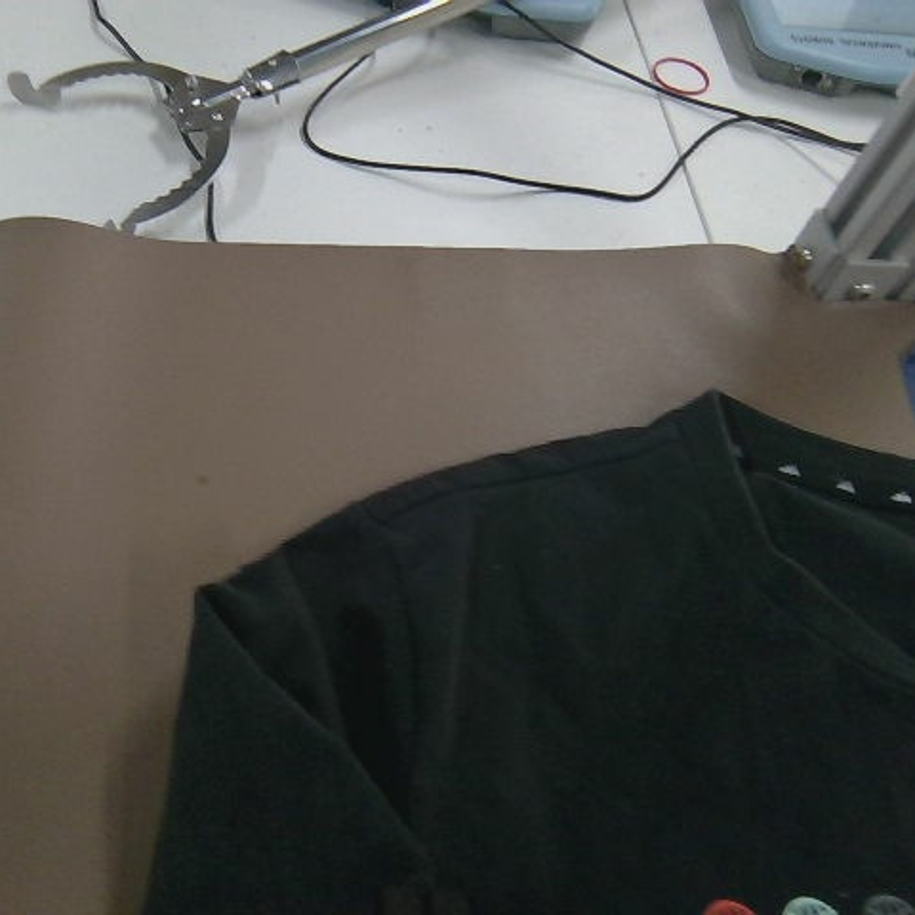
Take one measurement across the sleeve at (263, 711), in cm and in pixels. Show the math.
True span ≈ 6.7 cm
Endpoints: (180, 711), (410, 711)
Span in the image = 410 - 180 = 230 px
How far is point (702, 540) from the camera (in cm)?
29.9
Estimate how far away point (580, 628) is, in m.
0.281
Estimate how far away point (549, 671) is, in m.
0.273
